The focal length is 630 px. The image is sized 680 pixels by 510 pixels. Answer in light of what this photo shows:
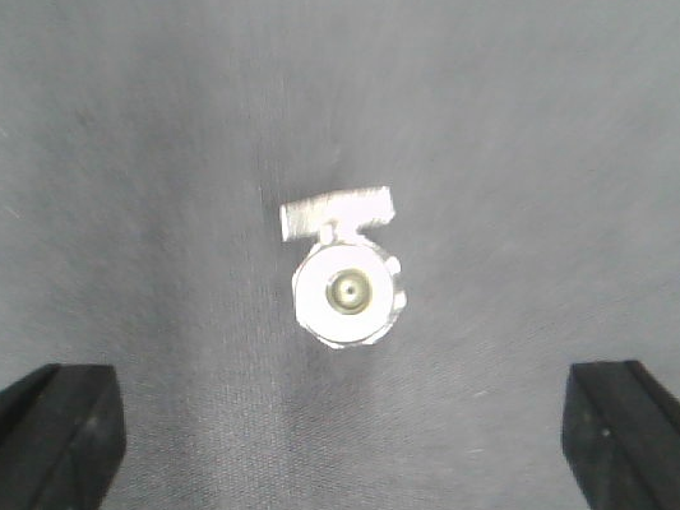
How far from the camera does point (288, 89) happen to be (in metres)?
0.31

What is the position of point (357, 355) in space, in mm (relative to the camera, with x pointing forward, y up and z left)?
(305, -48, -9)

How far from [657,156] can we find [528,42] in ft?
0.27

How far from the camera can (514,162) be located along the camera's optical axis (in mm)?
303

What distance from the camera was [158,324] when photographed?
1.024 feet

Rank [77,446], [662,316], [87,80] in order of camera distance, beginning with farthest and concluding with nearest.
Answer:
[87,80]
[662,316]
[77,446]

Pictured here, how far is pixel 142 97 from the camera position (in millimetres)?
316

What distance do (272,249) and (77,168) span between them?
0.11 m

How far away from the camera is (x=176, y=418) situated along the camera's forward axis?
0.31 metres

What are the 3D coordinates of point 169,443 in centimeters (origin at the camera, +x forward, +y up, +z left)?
(31.2, -9.1, 8.3)

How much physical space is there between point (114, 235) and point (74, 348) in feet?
0.19

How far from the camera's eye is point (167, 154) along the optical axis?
31.4 cm

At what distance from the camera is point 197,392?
312 mm

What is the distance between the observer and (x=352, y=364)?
0.999 ft

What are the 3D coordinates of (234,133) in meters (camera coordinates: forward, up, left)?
(0.312, 0.061, 0.053)

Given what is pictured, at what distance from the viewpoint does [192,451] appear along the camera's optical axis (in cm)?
31.2

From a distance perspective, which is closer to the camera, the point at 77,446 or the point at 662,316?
the point at 77,446

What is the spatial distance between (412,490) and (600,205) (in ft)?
0.53

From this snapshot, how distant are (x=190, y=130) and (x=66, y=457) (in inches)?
9.76

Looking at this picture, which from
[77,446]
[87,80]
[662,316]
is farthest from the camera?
[87,80]

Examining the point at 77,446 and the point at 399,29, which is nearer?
the point at 77,446

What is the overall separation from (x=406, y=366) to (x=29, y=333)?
187 millimetres

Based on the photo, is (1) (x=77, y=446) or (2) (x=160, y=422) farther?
(2) (x=160, y=422)
